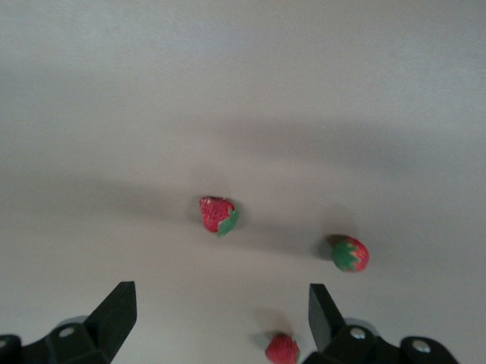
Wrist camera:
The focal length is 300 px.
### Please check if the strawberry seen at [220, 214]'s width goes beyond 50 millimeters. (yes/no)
no

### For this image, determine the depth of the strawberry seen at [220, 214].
Around 246 millimeters.

